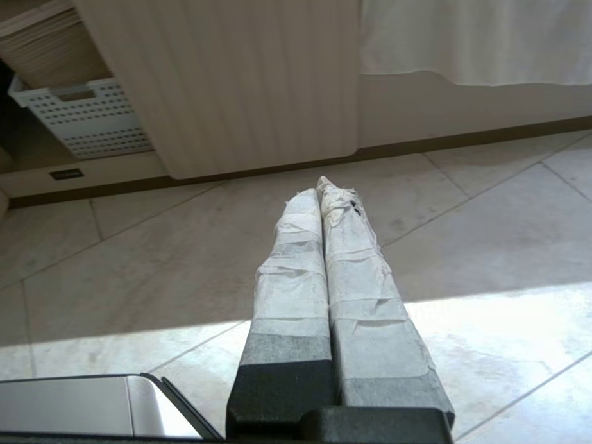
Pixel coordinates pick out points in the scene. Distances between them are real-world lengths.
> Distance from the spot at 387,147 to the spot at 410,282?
The distance is about 0.311 m.
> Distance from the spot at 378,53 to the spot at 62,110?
The distance is about 0.633 m.
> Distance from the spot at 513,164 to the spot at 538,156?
The distance is about 0.059 m.
